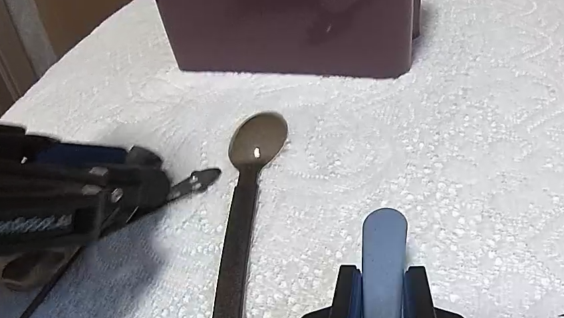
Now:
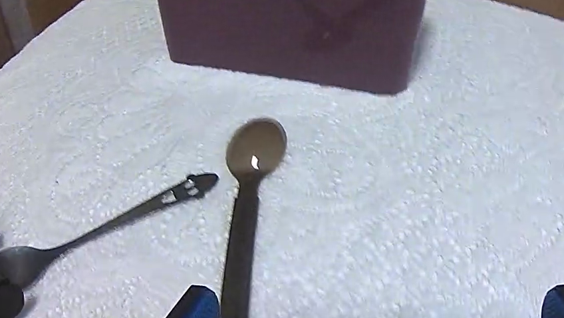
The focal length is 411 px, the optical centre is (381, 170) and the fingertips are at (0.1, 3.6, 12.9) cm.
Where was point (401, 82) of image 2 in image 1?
[402, 64]
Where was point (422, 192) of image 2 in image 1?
[423, 167]
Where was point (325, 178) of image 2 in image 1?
[324, 161]
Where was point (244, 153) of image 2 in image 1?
[246, 145]
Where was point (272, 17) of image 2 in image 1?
[268, 15]
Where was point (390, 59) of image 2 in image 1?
[387, 41]
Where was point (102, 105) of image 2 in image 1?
[114, 117]
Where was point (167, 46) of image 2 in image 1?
[175, 56]
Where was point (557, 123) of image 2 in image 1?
out of view
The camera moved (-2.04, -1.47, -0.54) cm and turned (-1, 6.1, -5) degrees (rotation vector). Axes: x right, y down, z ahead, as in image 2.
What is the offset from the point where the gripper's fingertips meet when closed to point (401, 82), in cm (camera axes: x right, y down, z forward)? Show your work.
Match in image 1: (402, 64)
Lens distortion: small
With the camera's turn undone = (402, 64) rotated by (1, -6.1, 5) degrees = (368, 57)
Disparity in x = 368 - 401 = -33 px
Pixels from centre = 368 - 381 = -13 px
Depth = (focal length * move right - pixels from centre * move ahead) / disparity = (411 * (-2.04) - (-13) * (-0.54)) / (-33) = (-838.44 - 7.02) / (-33) = -845.46 / (-33) = 25.6 cm
Right of the camera = (x - centre x) * depth / focal length = (401 - 381) * 25.6 / 411 = 1.2 cm
Down from the camera = (y - centre y) * depth / focal length = (82 - 170) * 25.6 / 411 = -5.5 cm
From the fingertips = (right, down, depth) - fingertips = (1.2, -5.5, 25.6) - (0.1, 3.6, 12.9) = (1.1, -9.1, 12.7) cm
Between the fingers? no
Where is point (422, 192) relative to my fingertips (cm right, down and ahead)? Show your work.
Match in image 1: (423, 167)
Lens distortion: small
With the camera's turn undone = (423, 167) rotated by (1, -6.1, 5) degrees = (380, 162)
Disparity in x = 380 - 422 = -42 px
Pixels from centre = 380 - 381 = -1 px
Depth = (focal length * move right - pixels from centre * move ahead) / disparity = (411 * (-2.04) - (-1) * (-0.54)) / (-42) = (-838.44 - 0.54) / (-42) = -838.98 / (-42) = 20.0 cm
Right of the camera = (x - centre x) * depth / focal length = (422 - 381) * 20.0 / 411 = 2.0 cm
Down from the camera = (y - centre y) * depth / focal length = (192 - 170) * 20.0 / 411 = 1.1 cm
From the fingertips = (right, down, depth) - fingertips = (2.0, 1.1, 20.0) - (0.1, 3.6, 12.9) = (1.9, -2.5, 7.1) cm
Between the fingers? no
